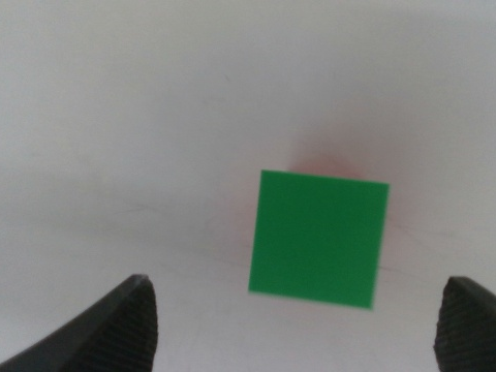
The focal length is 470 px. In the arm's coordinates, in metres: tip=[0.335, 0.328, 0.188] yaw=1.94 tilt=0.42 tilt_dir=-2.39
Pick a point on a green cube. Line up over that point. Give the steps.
Green cube: at (319, 240)
Spot straight below the gripper: (315, 272)
Gap right in the image ~ 0.002 m
Gap up in the image ~ 0.013 m
Image right, in the arm's axes = (cos(yaw), sin(yaw)) = (cos(1.94), sin(1.94)) = (-0.361, 0.933)
Image up, in the arm's axes = (-sin(yaw), cos(yaw)) = (-0.933, -0.361)
Move = gap right * image right + gap up * image up = 0.002 * (-0.361, 0.933) + 0.013 * (-0.933, -0.361) = (-0.013, -0.003) m
Target = tip + move = (0.335, 0.328) + (-0.013, -0.003) = (0.322, 0.325) m
Distance to move = sqrt((-0.013)**2 + (-0.003)**2) = 0.013 m
Already lined up (within 0.02 m)? 0.013 < 0.02, so yes
